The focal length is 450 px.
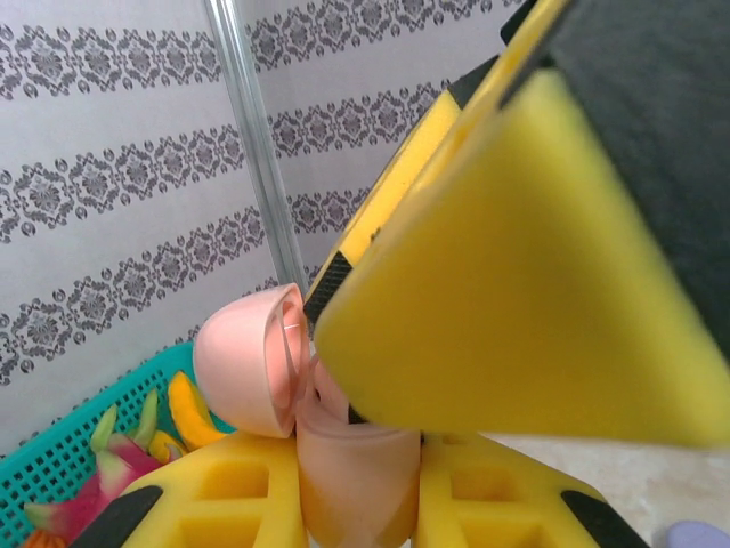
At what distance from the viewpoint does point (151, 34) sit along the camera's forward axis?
1.951ft

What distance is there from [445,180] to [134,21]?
2.268ft

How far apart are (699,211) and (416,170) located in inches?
2.76

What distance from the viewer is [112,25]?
55.0 cm

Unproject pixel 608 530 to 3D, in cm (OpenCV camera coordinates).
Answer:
(3.1, 3.1, 5.4)

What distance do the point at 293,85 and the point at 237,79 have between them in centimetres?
9.3

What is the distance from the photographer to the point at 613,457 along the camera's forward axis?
44.0cm

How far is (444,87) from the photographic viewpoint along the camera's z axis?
0.59 metres

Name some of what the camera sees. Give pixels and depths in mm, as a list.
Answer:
- pink charging case (355, 458): 63 mm

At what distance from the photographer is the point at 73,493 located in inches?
18.95

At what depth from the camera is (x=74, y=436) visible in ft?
1.61

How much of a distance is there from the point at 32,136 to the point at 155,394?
0.32 metres

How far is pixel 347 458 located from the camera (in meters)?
0.06

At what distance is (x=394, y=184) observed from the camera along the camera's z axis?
9.9cm

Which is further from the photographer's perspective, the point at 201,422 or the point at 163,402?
the point at 163,402

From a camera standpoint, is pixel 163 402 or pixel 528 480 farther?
pixel 163 402

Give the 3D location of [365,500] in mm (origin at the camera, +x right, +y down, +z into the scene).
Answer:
(1, 32, 65)

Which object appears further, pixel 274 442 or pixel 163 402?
pixel 163 402
